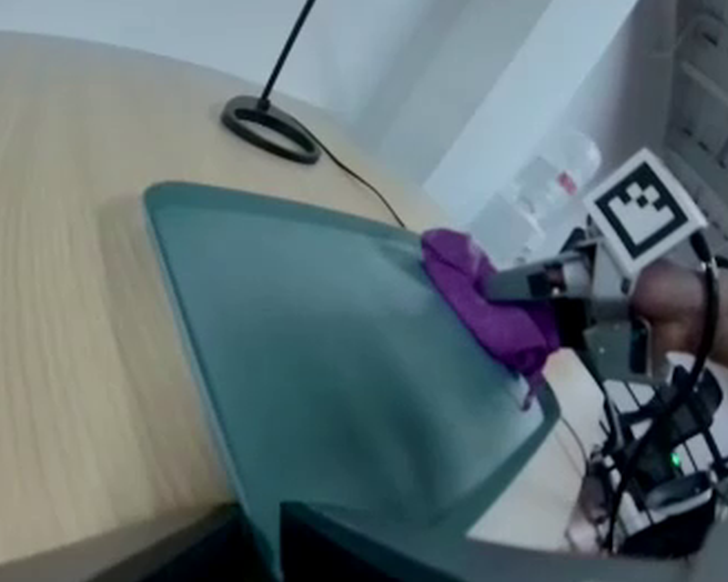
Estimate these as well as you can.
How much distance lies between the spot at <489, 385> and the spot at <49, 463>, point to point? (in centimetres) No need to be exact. 29 cm
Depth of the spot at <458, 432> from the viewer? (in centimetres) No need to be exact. 20 cm
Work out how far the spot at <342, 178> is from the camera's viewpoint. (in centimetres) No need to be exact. 46 cm
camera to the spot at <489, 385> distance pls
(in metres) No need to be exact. 0.27 m
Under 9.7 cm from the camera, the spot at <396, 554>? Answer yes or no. Yes
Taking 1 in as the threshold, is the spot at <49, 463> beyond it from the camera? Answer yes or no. Yes
